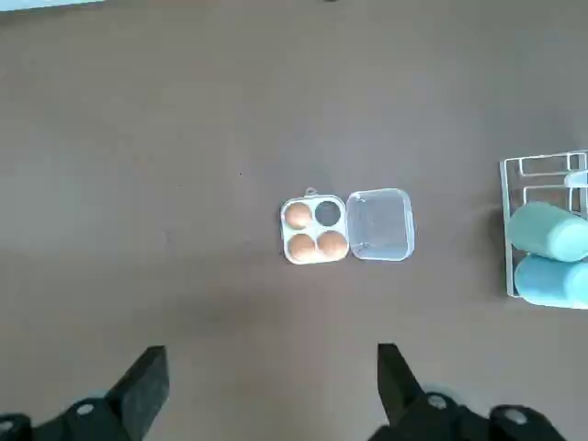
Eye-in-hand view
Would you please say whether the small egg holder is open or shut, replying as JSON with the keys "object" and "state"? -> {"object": "egg holder", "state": "open"}
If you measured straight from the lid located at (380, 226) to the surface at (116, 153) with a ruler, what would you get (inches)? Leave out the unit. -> 17.7
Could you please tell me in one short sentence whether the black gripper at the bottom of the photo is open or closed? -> The gripper appears open, with its two black jaws wide apart.
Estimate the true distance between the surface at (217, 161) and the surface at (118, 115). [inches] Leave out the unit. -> 7.1
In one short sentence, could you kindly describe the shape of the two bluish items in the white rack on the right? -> They are roughly cylindrical with rounded edges.
